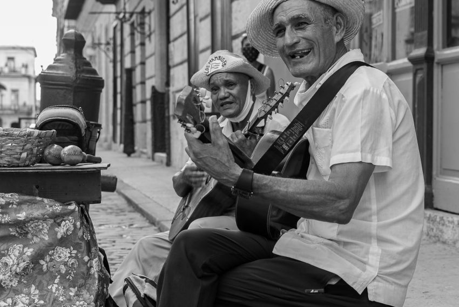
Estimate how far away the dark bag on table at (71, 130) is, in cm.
357.0
